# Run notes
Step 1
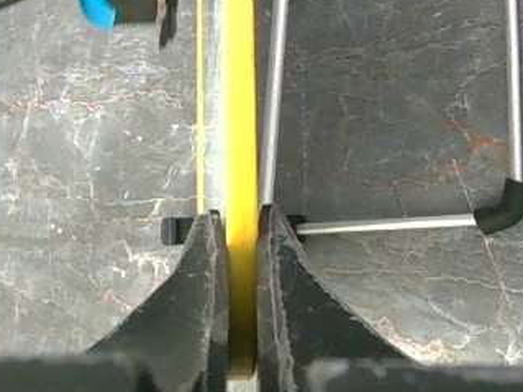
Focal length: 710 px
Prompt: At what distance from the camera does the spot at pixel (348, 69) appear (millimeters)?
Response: 328

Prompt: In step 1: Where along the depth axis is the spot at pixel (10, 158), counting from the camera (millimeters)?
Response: 461

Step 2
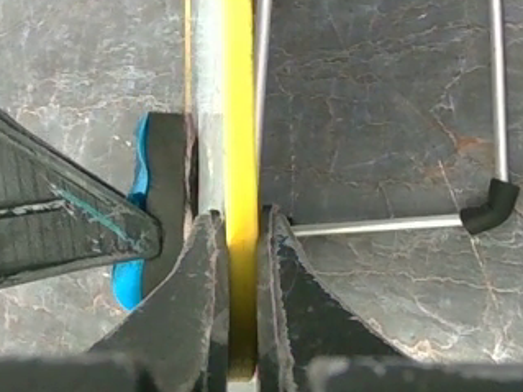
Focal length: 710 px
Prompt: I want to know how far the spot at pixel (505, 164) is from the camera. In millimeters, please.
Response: 276

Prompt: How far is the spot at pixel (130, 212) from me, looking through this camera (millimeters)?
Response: 248

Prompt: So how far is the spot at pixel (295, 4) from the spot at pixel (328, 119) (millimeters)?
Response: 65

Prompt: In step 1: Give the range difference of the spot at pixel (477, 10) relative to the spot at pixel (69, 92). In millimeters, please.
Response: -143

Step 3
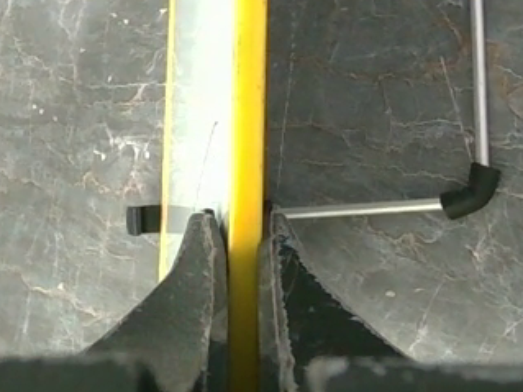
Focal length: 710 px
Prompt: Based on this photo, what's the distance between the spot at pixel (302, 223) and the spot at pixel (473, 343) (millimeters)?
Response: 86

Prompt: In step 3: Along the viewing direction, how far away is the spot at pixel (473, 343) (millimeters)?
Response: 269

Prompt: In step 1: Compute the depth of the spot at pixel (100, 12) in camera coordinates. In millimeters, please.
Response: 205

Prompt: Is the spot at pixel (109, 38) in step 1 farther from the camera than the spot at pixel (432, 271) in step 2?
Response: yes

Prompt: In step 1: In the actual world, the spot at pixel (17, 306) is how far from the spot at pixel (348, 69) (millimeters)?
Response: 249

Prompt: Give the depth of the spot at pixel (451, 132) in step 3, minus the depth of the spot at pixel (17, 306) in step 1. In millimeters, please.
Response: -151

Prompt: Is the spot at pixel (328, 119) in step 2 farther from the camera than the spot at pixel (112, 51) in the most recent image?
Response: no

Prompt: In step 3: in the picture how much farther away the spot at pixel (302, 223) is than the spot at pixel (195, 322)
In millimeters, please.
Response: 223

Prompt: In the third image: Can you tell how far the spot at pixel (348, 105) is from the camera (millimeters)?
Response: 306

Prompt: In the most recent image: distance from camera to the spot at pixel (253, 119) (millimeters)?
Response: 124

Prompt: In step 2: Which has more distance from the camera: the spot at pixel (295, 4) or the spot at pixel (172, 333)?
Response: spot at pixel (295, 4)

